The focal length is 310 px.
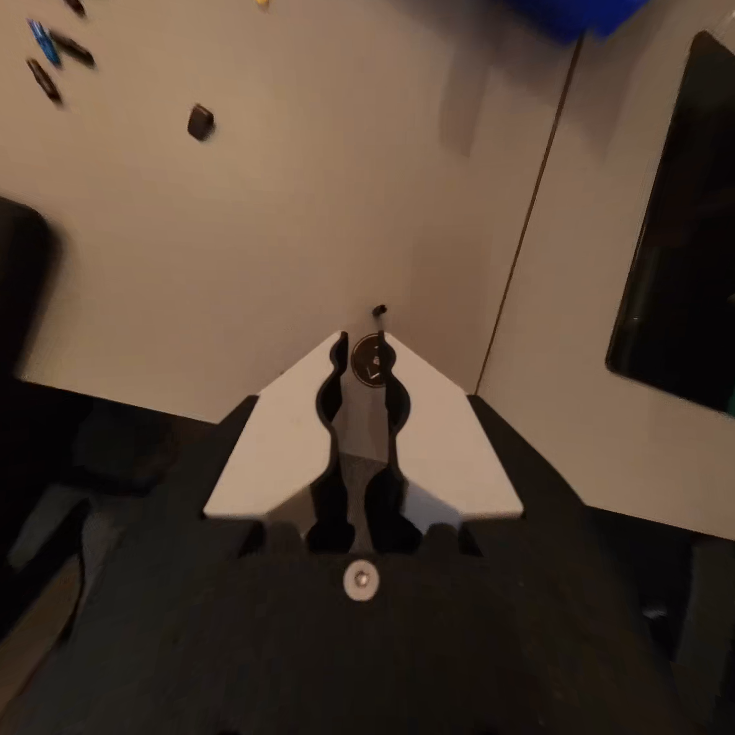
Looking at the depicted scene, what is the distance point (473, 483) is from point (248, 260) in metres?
0.17

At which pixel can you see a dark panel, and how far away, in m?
(684, 238), 0.263 m

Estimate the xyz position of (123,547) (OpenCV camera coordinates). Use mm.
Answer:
(-45, 33, 57)

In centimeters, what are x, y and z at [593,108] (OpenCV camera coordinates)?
(17.1, -19.6, 23.3)

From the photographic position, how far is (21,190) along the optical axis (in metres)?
0.15

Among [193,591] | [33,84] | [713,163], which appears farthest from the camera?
[713,163]

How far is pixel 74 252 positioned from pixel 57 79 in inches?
3.28

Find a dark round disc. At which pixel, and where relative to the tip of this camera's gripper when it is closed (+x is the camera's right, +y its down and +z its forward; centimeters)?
(368, 360), offset (0.1, 1.0, 4.6)

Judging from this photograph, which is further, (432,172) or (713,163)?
(713,163)

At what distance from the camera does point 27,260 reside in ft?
0.47

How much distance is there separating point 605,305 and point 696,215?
0.405 feet

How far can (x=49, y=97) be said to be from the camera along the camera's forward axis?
0.15 m

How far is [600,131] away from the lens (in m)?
0.24

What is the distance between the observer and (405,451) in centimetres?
7.7

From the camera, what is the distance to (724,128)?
268 mm

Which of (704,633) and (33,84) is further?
(704,633)

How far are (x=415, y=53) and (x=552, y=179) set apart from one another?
0.13 m

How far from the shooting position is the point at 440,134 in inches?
8.03

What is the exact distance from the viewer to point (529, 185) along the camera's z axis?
0.733 ft
